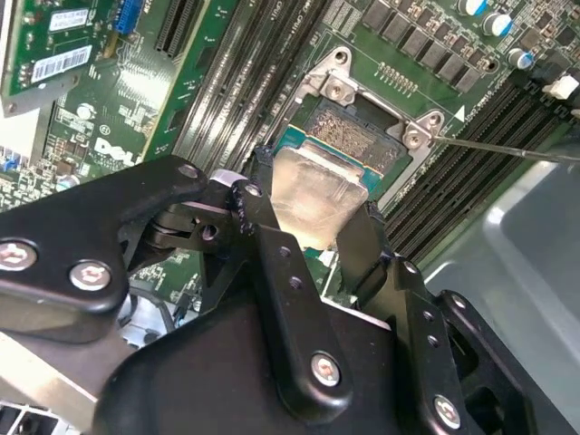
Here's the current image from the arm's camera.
farther from camera: pixel (x=508, y=404) than the socket at (x=354, y=136)? -> no
Work out how far pixel (x=137, y=132) is from the socket at (x=354, y=136). I need it in centimeters. Number only. -> 10.9
Let me know the depth of pixel (x=550, y=82). I need it in centimeters. Number only. -> 14.7
Estimate how far from the lens pixel (x=65, y=149) is. I need it in centimeters. Number only. -> 18.3
Please report the distance between the lens and pixel (x=326, y=268). I need it in centimeters. Number only. -> 22.9
Is the camera more than 6.7 cm away from pixel (x=376, y=13)? -> yes
